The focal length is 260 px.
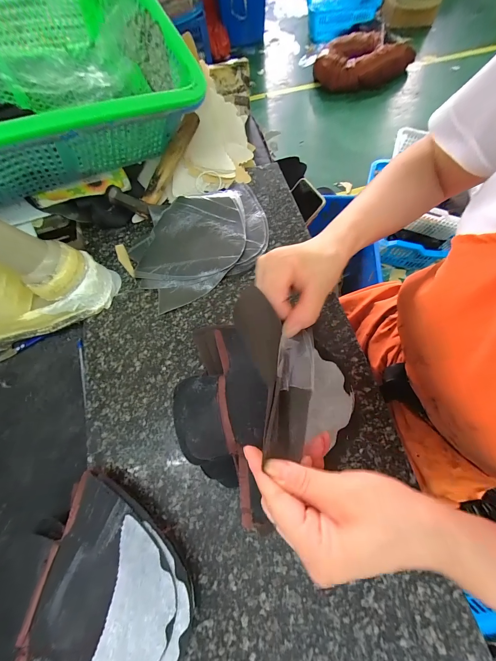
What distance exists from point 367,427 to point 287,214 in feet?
1.072

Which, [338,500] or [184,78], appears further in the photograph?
[184,78]

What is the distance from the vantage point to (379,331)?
1.276 ft

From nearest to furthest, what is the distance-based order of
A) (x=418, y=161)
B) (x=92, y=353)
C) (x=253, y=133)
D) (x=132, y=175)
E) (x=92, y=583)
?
1. (x=92, y=583)
2. (x=418, y=161)
3. (x=92, y=353)
4. (x=132, y=175)
5. (x=253, y=133)

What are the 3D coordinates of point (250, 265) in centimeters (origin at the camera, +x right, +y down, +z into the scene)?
(0.4, -9.3, 38.1)

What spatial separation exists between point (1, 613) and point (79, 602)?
0.086m

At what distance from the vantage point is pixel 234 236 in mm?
380

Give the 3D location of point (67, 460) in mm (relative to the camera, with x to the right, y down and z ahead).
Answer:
(-217, 156, 316)

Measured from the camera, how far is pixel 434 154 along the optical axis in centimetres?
29.7

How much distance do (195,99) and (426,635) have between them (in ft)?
2.076

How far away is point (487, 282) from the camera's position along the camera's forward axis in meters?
0.179

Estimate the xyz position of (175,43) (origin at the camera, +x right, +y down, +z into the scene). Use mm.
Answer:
(-100, -399, 366)

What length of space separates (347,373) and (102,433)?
0.300 meters

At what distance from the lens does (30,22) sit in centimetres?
41.7

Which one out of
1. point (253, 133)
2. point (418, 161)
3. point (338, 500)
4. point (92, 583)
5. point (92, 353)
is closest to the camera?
point (338, 500)

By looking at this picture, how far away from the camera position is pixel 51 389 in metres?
0.351

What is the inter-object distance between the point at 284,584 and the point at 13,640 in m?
0.241

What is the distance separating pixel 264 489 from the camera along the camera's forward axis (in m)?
0.179

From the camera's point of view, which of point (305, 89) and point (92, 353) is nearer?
point (92, 353)

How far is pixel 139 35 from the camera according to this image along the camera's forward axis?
1.323 ft

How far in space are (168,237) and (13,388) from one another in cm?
29.4

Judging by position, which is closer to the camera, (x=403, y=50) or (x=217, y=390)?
(x=217, y=390)

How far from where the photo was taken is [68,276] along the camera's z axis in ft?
1.043
